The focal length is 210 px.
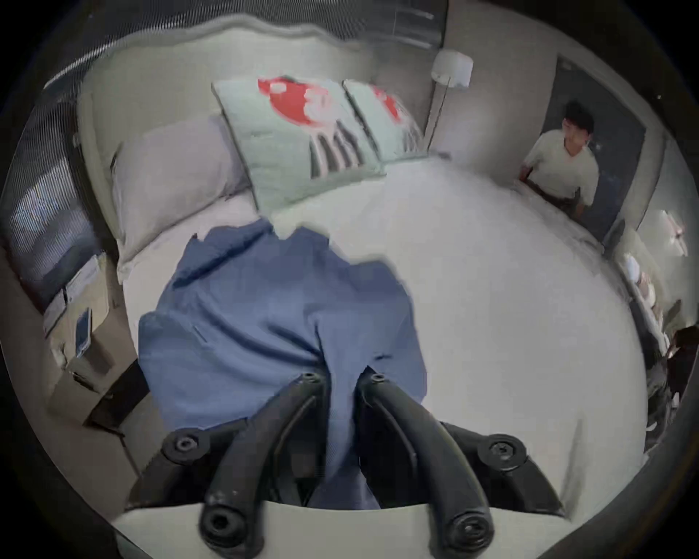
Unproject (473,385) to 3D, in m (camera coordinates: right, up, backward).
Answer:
(0.154, -0.134, -0.208)

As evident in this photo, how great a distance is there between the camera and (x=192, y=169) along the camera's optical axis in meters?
0.331

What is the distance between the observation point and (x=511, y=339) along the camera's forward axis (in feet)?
0.833

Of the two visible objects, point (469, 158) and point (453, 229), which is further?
point (469, 158)

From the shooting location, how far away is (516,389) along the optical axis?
0.656 feet

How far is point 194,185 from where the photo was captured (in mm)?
349

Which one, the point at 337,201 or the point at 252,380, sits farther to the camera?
the point at 337,201

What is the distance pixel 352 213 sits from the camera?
0.426 meters

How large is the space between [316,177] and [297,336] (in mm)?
358

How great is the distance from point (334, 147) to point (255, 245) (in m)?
0.312

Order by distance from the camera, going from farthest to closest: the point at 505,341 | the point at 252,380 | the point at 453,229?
1. the point at 453,229
2. the point at 505,341
3. the point at 252,380

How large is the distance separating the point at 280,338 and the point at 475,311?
0.280 metres

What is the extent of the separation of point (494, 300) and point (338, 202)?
1.250 feet

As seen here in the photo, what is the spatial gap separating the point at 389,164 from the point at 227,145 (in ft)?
1.887

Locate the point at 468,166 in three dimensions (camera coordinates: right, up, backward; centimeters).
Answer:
(144.7, 137.2, -202.1)

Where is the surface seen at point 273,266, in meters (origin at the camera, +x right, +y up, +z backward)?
(-0.109, 0.017, -0.283)

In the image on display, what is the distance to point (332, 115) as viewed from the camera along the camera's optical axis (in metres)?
0.427

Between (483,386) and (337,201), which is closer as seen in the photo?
(483,386)

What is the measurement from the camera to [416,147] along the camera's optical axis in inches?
31.09

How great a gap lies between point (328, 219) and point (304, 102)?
0.325 m

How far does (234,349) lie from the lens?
19.0cm

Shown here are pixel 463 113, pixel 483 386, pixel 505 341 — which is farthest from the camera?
pixel 463 113

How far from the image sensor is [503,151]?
1.643 meters
